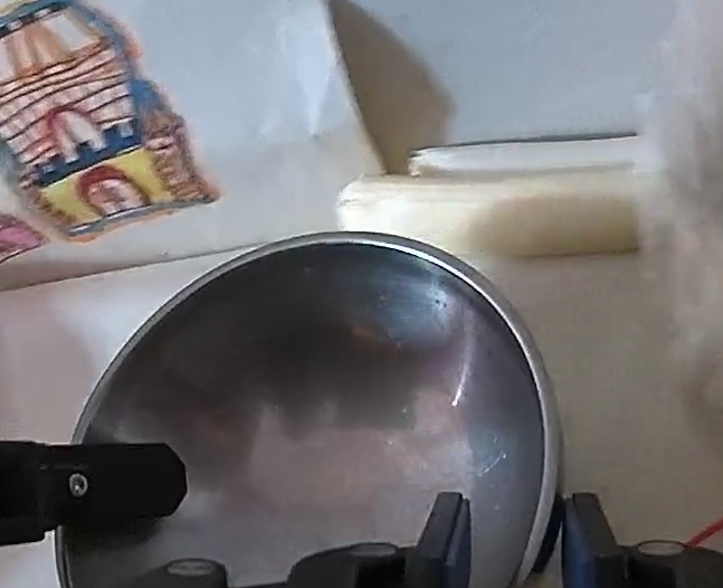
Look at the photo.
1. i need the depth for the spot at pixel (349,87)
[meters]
0.241 m from the camera.
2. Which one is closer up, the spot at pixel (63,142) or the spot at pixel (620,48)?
The spot at pixel (620,48) sits closer.
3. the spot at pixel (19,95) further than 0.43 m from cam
No
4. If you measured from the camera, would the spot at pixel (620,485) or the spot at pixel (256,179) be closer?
I'd say the spot at pixel (620,485).
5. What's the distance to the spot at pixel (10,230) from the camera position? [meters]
Estimated at 0.311 m.
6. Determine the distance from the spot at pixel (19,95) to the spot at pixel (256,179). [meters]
Best guess: 0.088 m.
